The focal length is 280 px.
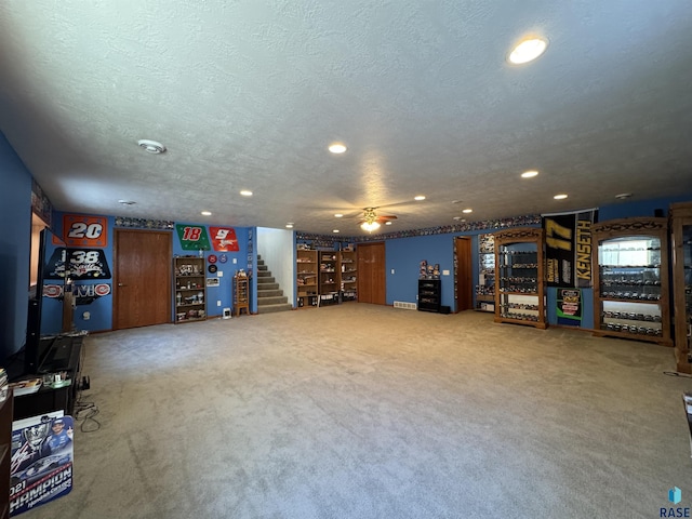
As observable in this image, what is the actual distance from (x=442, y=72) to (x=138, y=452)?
10.6 feet

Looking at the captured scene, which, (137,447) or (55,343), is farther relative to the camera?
(55,343)

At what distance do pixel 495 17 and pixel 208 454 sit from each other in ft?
10.0

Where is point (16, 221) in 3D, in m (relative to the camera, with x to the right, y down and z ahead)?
(-3.14, -0.37, 2.64)

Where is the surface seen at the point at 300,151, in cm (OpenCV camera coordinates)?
(-43, -101, 260)

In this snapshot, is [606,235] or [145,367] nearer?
[145,367]

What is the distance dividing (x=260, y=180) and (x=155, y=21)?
230 cm

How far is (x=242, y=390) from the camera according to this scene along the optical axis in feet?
9.82

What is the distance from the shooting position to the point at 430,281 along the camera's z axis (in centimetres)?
794

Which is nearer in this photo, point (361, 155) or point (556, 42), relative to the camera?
point (556, 42)

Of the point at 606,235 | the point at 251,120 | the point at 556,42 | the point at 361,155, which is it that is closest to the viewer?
the point at 556,42

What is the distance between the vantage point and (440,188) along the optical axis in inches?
154

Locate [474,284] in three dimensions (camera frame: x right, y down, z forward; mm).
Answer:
(3879, 769, 8375)

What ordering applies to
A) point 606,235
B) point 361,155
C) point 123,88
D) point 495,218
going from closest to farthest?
point 123,88 < point 361,155 < point 606,235 < point 495,218

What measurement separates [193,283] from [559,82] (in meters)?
7.54

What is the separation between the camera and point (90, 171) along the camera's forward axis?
3139mm

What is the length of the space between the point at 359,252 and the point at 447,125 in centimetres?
808

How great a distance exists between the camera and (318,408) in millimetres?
2609

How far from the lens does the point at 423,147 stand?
8.33 ft

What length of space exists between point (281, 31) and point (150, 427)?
3.01 m

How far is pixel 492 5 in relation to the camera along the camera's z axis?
3.73 feet

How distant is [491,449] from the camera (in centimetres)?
201

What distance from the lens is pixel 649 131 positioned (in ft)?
7.50
